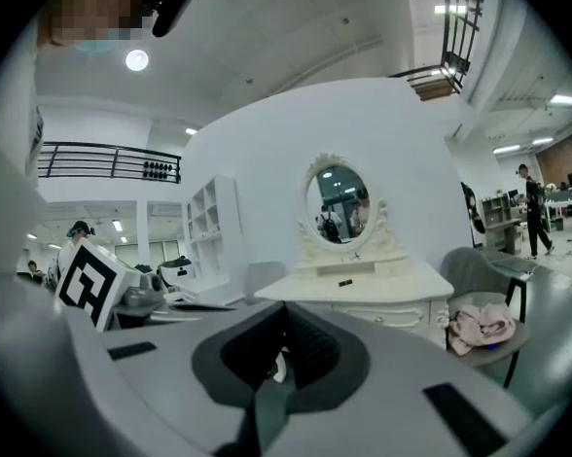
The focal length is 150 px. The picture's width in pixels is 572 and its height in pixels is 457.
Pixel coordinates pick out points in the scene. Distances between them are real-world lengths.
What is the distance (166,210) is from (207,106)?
9.939 ft

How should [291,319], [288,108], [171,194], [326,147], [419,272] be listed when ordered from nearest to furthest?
[291,319], [419,272], [326,147], [288,108], [171,194]

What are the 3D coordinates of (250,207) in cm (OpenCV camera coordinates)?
(-36.9, -21.7, 148.9)

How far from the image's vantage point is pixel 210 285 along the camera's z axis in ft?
4.364

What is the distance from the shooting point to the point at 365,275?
746 mm

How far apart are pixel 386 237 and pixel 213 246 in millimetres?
1984

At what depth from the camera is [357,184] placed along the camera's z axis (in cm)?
89.7

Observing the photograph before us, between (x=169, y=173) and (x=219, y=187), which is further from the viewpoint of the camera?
(x=169, y=173)

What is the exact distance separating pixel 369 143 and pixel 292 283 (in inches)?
42.50

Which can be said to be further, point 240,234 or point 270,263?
point 240,234

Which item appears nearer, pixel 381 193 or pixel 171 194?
pixel 381 193

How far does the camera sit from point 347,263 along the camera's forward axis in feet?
2.707

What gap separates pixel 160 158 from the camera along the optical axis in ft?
9.010

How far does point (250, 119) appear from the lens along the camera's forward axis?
58.16 inches

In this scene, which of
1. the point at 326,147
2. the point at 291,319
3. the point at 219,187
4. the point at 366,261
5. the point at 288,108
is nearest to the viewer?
the point at 291,319

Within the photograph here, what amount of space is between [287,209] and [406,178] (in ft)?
2.930

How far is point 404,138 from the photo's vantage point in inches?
27.23

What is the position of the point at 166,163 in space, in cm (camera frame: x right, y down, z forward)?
(-291.0, -157.9, 283.7)

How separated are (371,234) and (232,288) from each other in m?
1.314

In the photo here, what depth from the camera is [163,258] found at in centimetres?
477.0

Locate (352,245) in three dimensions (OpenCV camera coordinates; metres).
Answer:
(0.430, 0.110, 0.891)

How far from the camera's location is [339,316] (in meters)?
0.085

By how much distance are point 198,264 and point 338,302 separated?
6.770 ft
